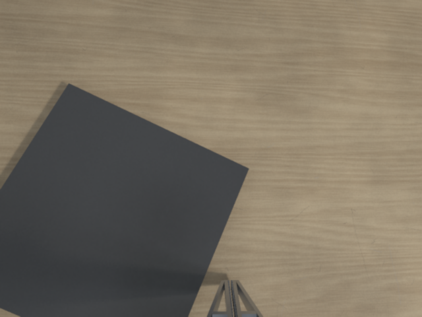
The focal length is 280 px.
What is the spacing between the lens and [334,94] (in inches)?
6.93

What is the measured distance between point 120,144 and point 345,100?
136 millimetres

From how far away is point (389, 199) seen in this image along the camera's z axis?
0.167 metres

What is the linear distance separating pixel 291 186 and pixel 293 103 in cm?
5.0

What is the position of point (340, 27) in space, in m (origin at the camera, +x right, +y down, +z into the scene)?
(0.085, -0.087, 0.188)

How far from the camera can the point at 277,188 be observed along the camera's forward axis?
0.158 meters

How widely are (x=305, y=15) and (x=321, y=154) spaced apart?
9.2 cm

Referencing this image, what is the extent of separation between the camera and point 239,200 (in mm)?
153

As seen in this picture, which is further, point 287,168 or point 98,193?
point 287,168

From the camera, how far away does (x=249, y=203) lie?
154mm

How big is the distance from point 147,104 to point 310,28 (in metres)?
0.116

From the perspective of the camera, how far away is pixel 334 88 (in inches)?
6.97

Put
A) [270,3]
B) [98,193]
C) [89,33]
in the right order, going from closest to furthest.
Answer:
1. [98,193]
2. [89,33]
3. [270,3]

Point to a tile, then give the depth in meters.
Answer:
(110, 215), 0.138 meters

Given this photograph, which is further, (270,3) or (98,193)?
(270,3)

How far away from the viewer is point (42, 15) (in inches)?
6.21

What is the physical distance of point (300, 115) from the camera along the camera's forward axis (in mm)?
169

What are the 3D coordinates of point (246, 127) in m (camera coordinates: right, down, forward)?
(0.020, -0.017, 0.163)
